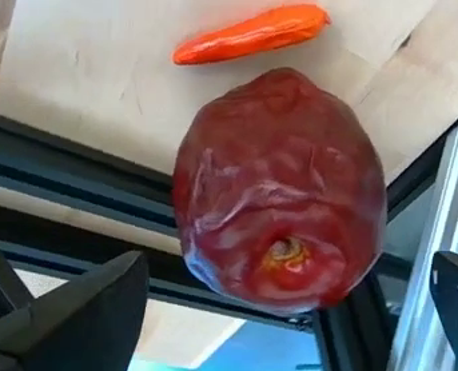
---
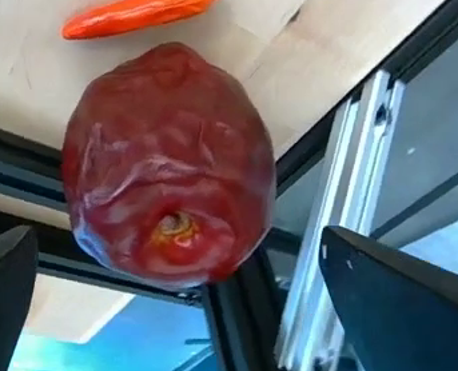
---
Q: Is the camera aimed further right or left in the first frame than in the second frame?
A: left
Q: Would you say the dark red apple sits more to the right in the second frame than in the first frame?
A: no
